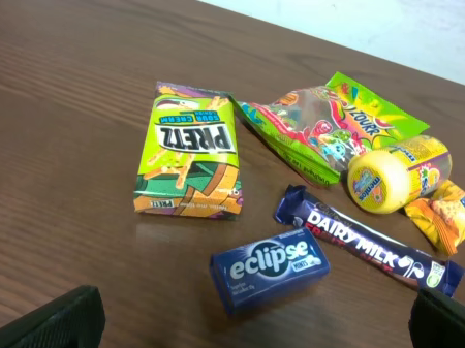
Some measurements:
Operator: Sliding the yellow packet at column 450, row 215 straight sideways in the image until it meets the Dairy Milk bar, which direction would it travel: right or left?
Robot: Left
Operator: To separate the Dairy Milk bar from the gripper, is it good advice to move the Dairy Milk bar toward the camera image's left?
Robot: No
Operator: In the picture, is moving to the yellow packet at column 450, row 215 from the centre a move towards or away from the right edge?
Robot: Towards
